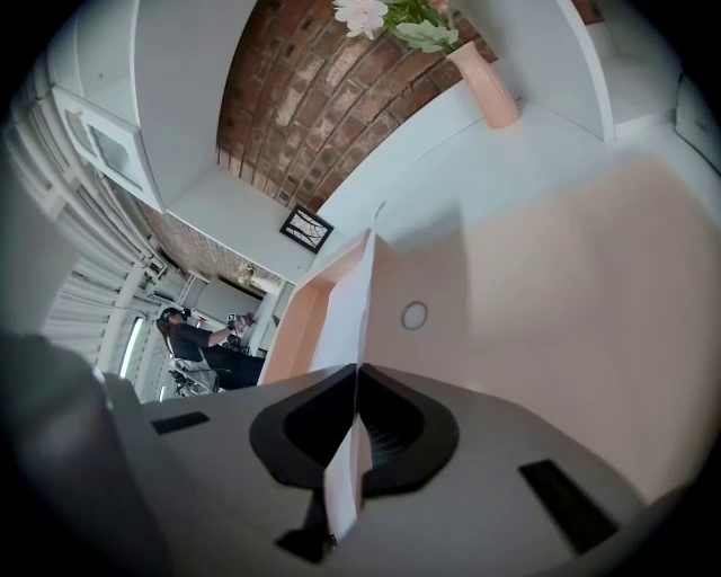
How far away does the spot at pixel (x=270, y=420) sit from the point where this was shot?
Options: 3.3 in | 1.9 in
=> 1.9 in
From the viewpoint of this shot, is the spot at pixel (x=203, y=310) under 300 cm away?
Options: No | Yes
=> Yes
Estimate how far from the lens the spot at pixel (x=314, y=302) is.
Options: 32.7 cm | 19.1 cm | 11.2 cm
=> 32.7 cm
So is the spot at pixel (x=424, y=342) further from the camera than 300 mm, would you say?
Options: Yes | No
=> No
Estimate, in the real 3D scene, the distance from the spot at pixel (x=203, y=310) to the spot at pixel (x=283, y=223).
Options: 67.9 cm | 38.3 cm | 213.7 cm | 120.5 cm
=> 213.7 cm
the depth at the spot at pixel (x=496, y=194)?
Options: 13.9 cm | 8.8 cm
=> 13.9 cm
